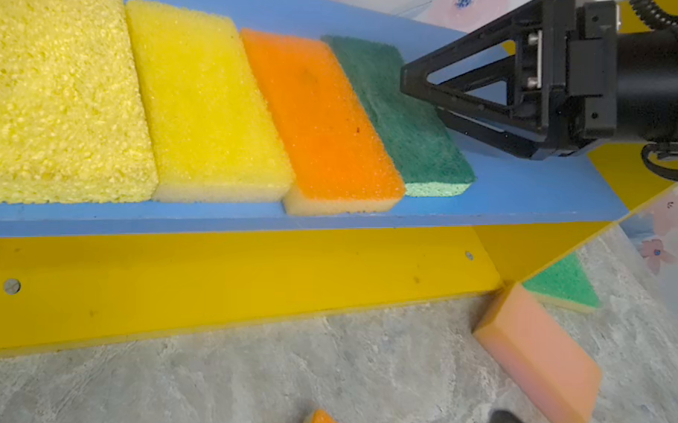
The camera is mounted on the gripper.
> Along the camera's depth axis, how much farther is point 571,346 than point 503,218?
~15.7 cm
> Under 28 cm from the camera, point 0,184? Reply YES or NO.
YES
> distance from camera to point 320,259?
~43.3 cm
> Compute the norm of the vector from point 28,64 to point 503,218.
~30.7 cm
